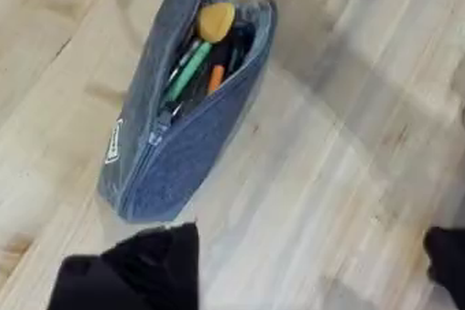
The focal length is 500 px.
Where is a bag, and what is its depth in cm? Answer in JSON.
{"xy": [163, 150], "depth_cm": 38.0}
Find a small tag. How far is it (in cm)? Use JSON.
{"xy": [114, 139], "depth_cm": 42.6}
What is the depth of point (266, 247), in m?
0.45
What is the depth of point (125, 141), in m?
0.40
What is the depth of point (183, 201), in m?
0.44
